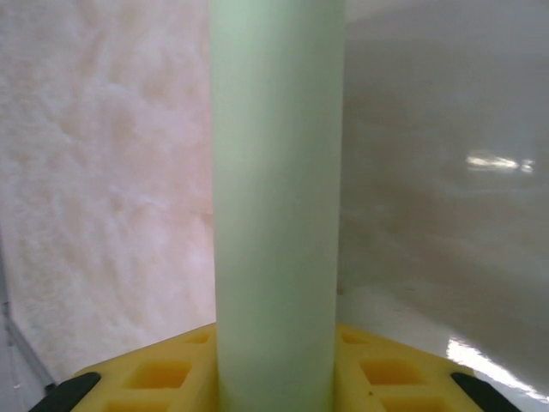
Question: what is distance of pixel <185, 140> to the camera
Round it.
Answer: Approximately 16 centimeters.

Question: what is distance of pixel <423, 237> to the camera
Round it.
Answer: Approximately 10 centimeters.

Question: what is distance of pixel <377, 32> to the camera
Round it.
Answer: Approximately 10 centimeters.

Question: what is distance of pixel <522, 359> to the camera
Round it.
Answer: Approximately 9 centimeters.

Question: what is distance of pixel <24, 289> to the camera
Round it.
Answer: Approximately 41 centimeters.

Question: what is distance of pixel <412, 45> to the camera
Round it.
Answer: Approximately 9 centimeters.

